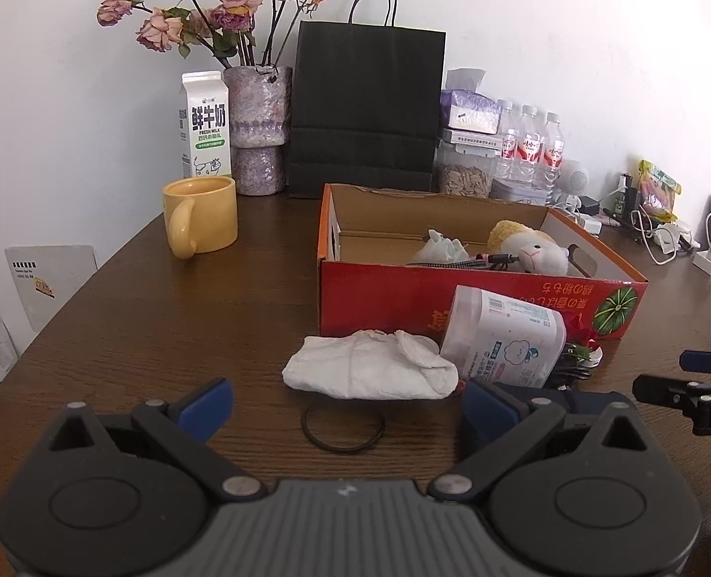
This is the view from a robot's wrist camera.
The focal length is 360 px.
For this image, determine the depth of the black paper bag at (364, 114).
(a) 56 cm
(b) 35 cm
a
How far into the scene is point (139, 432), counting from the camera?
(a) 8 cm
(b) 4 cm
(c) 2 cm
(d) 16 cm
a
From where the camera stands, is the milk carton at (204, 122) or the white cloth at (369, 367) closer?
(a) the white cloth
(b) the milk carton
a
